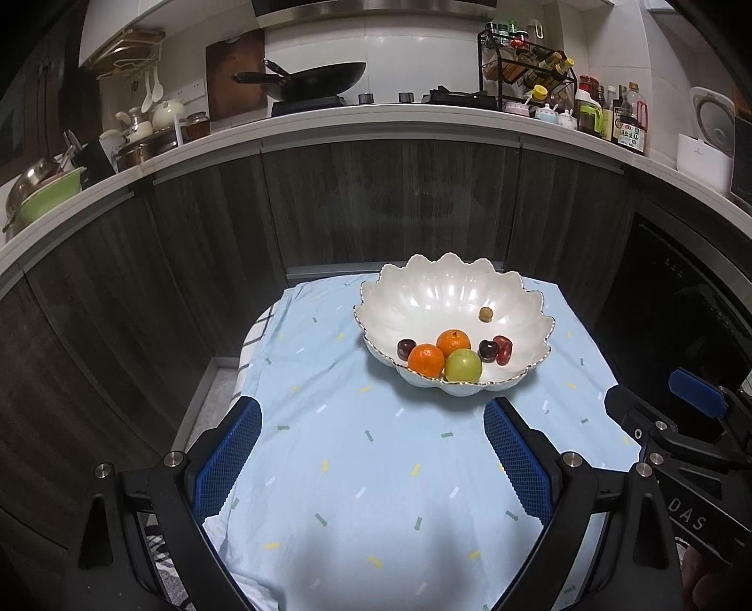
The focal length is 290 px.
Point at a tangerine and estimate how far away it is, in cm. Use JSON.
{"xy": [426, 359], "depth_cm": 34.0}
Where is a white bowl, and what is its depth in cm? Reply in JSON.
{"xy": [419, 300], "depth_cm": 48.6}
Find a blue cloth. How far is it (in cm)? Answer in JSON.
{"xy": [372, 493], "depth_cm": 25.8}
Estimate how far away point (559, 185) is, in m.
0.55
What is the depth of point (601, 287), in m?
0.71
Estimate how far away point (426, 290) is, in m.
0.49
